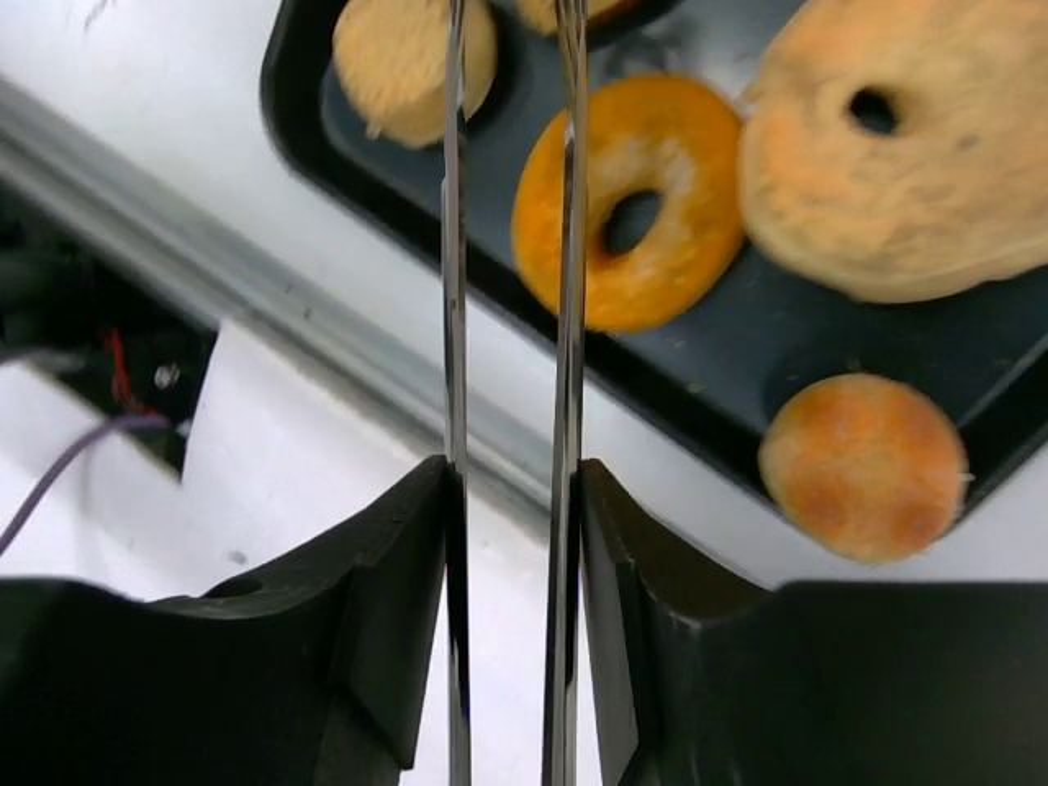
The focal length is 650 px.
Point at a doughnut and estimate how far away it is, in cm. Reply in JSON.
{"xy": [863, 462], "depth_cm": 21.8}
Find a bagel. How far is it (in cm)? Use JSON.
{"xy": [390, 41], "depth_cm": 24.4}
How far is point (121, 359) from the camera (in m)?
0.39
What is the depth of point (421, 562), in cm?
11.4
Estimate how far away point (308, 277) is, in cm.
33.3
